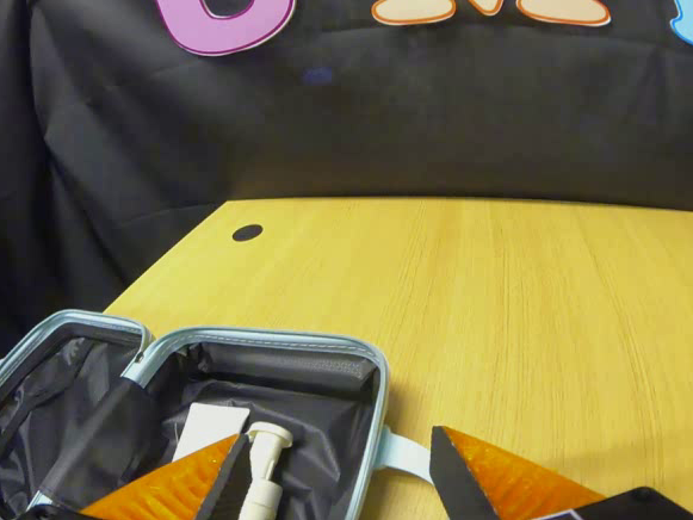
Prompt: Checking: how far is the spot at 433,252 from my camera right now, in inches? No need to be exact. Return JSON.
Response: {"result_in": 21}

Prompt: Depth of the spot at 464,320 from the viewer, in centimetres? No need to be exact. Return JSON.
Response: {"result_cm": 41}

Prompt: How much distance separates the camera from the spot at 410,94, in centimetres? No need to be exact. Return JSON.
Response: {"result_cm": 55}

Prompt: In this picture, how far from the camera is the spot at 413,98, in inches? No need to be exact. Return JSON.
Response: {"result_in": 22}

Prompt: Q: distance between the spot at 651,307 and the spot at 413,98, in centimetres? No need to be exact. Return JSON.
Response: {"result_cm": 48}

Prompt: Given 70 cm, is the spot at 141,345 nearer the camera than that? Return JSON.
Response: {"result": true}

